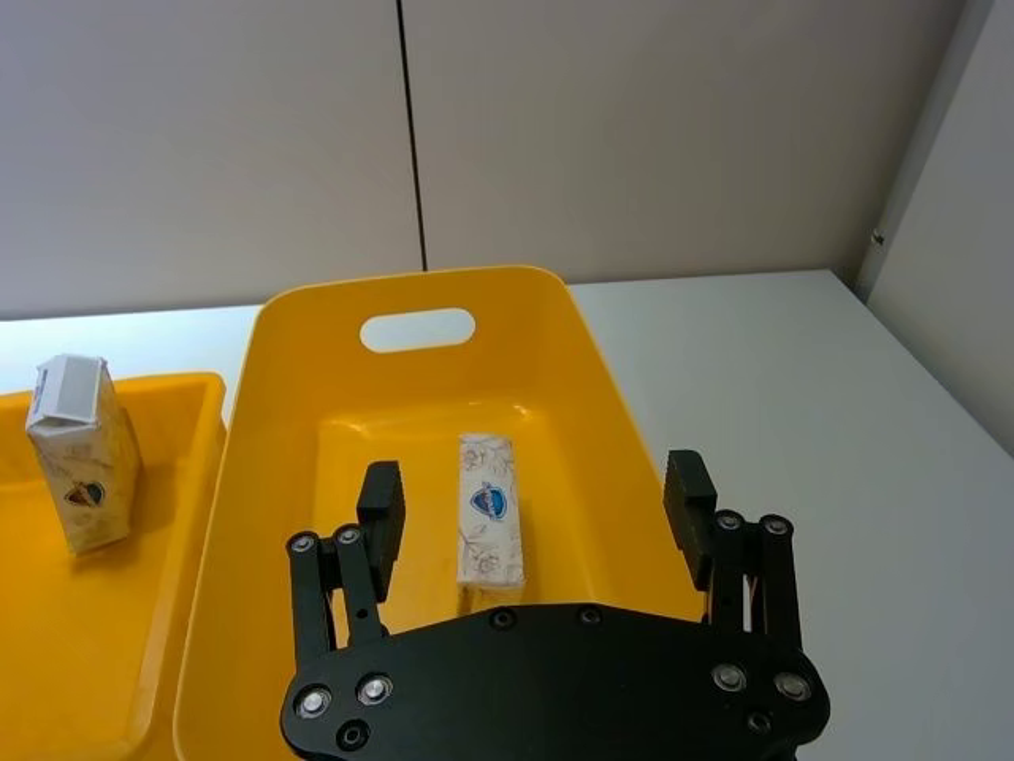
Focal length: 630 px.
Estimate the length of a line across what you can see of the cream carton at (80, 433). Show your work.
Real size ~ 11.5 cm
Edge pixels: (53, 359), (118, 537)
Apparent size = sqrt((118 - 53)**2 + (537 - 359)**2) = 189 px
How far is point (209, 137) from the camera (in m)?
0.503
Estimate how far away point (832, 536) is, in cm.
39.5
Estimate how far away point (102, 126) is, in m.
0.486
